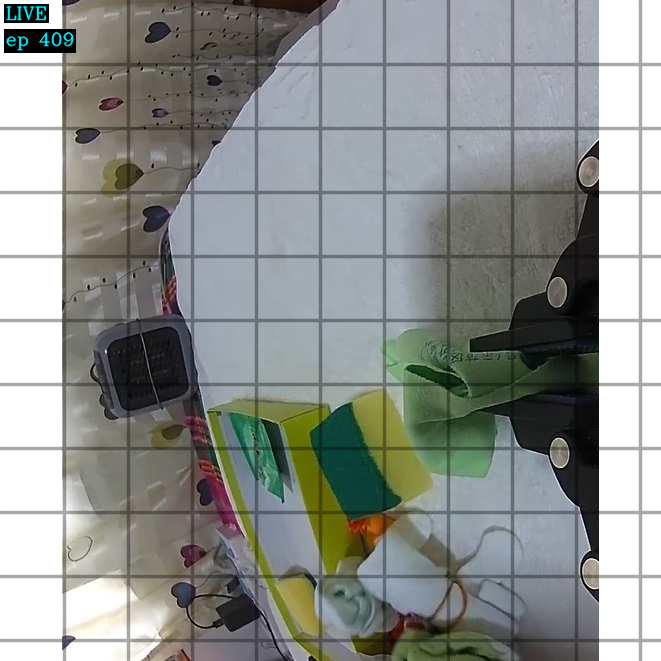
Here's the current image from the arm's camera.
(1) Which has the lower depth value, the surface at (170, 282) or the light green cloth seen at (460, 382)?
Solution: The light green cloth seen at (460, 382)
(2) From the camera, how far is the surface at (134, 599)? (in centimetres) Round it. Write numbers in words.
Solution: Fifty centimetres
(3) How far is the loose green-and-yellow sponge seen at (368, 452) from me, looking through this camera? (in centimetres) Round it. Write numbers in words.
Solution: Seventeen centimetres
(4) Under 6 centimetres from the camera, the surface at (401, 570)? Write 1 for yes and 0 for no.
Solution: 0
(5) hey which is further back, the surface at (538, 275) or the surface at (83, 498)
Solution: The surface at (83, 498)
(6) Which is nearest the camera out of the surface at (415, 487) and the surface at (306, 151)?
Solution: The surface at (415, 487)
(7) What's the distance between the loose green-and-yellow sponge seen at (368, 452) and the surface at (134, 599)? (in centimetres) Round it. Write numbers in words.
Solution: Sixty-three centimetres
